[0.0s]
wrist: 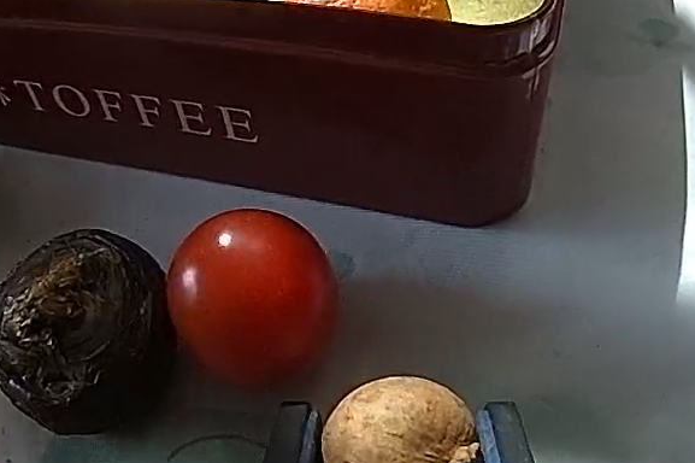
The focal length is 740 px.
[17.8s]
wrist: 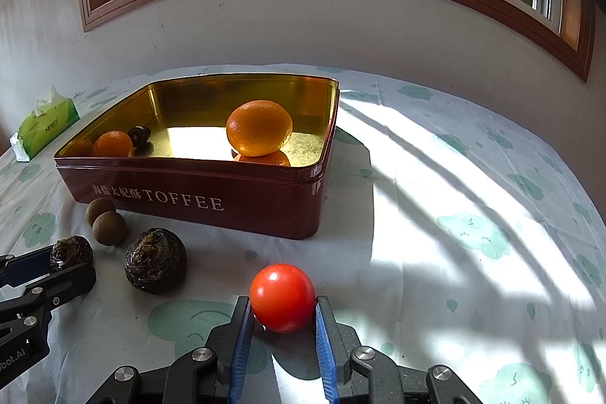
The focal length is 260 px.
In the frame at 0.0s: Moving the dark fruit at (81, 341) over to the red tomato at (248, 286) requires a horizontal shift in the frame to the right.
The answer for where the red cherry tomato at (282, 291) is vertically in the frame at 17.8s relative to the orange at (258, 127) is down.
